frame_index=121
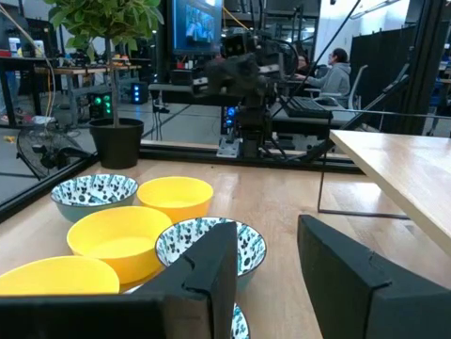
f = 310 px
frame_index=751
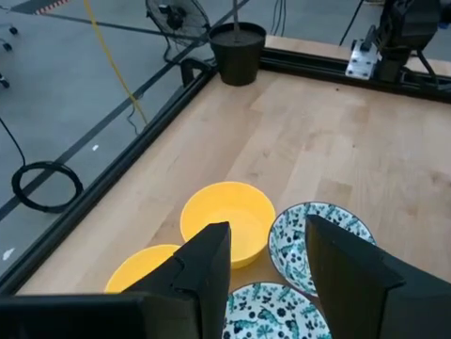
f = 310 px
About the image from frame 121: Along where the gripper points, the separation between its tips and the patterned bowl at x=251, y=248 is 20.3 centimeters.
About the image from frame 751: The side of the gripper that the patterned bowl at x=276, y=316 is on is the right.
